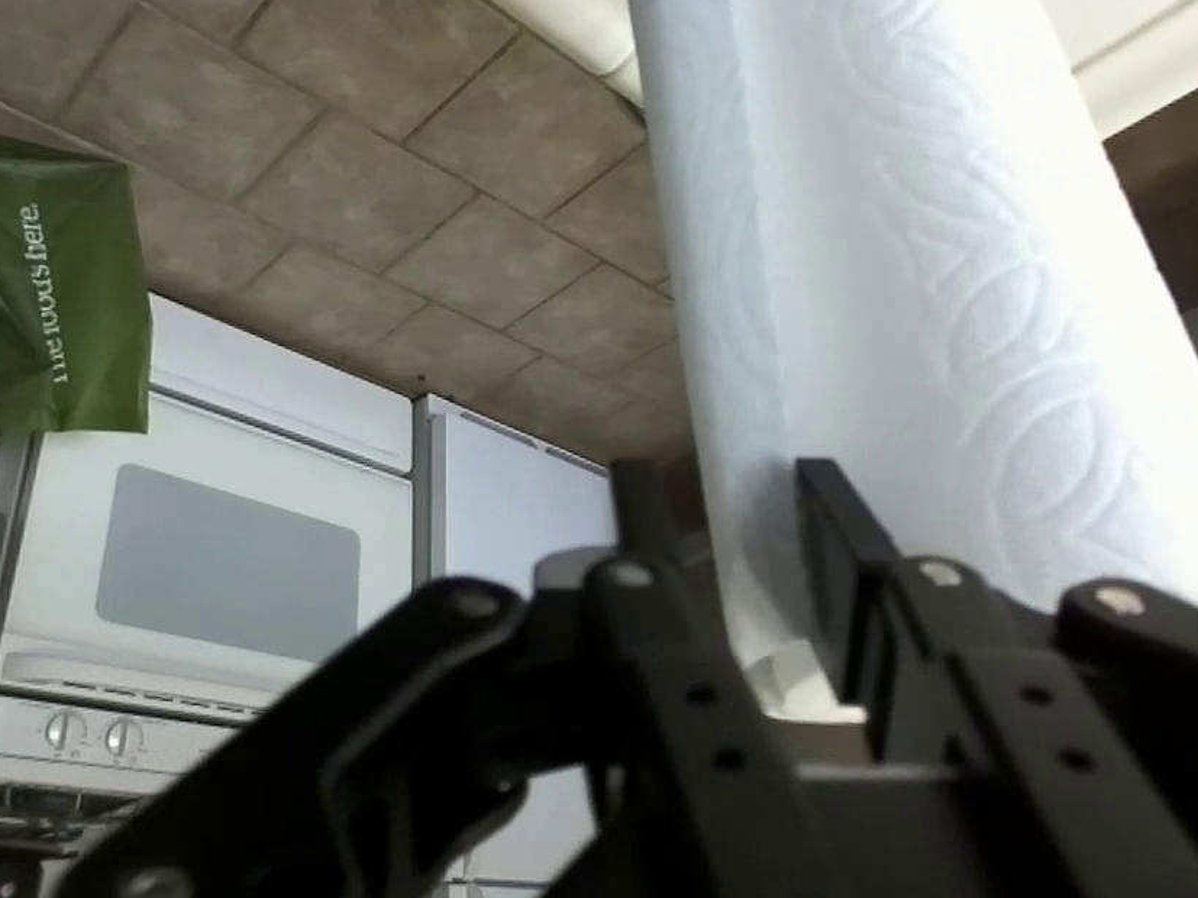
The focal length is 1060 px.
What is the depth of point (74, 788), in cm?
155.2
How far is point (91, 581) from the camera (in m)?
1.677
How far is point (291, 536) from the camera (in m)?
1.993
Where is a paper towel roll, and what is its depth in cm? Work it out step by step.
Location: (933, 338)
Edges: (678, 309), (1141, 237)
Size in pixels = √((1141 − 678)² + (309 − 237)²) = 469 px
Physical size ≈ 8.0 cm
Distance from the camera = focal length × physical size ÷ size in pixels = 1060 × 8.0 ÷ 469 = 18.1 cm
